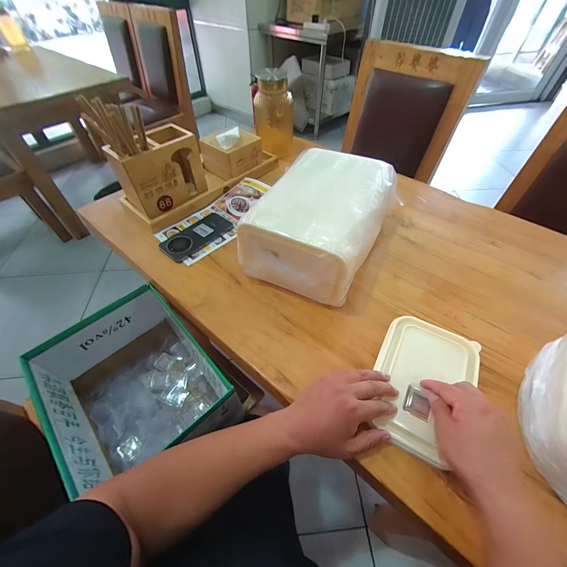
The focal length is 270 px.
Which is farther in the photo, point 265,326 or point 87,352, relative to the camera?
point 87,352

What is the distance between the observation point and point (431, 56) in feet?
3.051

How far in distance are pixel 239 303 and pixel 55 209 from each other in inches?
63.04

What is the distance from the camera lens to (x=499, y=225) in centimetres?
65.7

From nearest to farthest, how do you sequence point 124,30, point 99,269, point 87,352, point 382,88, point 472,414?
point 472,414, point 87,352, point 382,88, point 99,269, point 124,30

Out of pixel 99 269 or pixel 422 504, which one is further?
pixel 99 269

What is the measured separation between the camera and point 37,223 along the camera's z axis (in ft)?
5.137

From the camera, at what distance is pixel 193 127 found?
1.972 meters

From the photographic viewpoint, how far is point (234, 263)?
0.564 m

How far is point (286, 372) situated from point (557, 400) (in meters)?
0.354

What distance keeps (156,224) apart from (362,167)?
1.519 feet

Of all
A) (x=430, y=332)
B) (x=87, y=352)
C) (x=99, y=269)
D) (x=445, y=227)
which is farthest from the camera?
(x=99, y=269)

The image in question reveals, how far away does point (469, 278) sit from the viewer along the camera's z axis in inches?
21.07

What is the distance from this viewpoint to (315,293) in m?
0.475

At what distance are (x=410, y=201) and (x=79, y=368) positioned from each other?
0.865 m

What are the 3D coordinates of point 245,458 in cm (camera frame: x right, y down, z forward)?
(-4.4, 20.5, 31.6)

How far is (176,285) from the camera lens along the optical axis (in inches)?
20.44

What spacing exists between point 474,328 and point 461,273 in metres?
0.126

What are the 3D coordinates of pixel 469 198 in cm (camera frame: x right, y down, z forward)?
(137.0, -62.3, 198.2)

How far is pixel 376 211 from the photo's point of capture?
0.471 metres

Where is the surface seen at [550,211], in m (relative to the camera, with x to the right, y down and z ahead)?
(0.961, -0.260, 0.969)

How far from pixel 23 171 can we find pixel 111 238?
3.710ft

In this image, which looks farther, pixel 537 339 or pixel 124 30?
pixel 124 30
